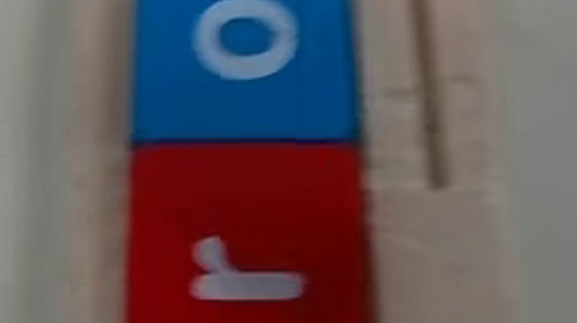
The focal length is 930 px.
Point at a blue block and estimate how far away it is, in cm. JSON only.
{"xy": [245, 31], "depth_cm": 13.9}
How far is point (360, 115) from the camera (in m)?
0.138
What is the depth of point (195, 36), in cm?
13.9
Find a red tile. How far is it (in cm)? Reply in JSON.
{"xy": [249, 289], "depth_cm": 12.3}
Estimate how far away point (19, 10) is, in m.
0.161
